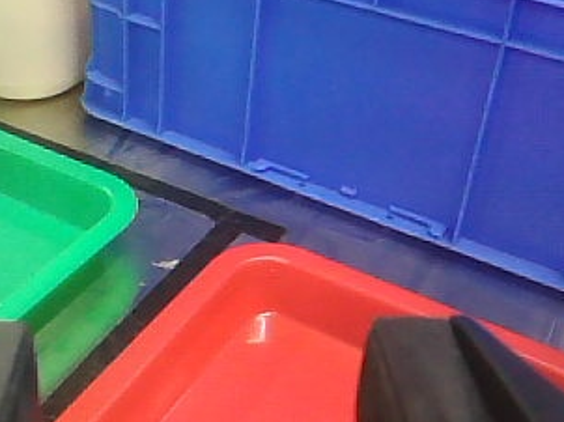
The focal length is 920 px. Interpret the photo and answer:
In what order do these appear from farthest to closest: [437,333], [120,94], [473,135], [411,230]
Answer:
[120,94]
[411,230]
[473,135]
[437,333]

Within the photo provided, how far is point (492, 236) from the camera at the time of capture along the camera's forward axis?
535mm

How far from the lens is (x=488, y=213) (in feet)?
1.735

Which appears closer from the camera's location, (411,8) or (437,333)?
(437,333)

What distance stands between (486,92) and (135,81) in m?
0.231

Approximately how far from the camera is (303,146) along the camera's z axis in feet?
1.857

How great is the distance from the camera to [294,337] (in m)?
0.474

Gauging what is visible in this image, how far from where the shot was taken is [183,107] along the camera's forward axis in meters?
0.593

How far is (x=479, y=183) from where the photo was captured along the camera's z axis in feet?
1.712

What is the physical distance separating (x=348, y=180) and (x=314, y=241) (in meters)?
0.045

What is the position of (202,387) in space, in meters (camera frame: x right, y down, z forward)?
(-0.038, 0.082, 0.439)

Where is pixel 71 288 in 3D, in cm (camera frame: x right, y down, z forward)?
(-11.0, 4.1, 48.2)

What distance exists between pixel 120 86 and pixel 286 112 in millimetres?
123

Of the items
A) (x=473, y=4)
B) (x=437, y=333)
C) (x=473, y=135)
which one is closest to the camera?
(x=437, y=333)

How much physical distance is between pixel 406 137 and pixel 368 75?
4.1 cm

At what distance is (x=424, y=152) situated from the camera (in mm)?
529

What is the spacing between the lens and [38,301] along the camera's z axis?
0.434 m

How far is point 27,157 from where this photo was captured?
1.752 ft

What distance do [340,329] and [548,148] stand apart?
14.4 centimetres

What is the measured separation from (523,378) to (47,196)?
1.509 feet

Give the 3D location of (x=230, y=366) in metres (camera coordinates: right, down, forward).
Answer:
(-0.025, 0.075, 0.452)

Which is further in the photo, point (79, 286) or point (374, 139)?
point (374, 139)
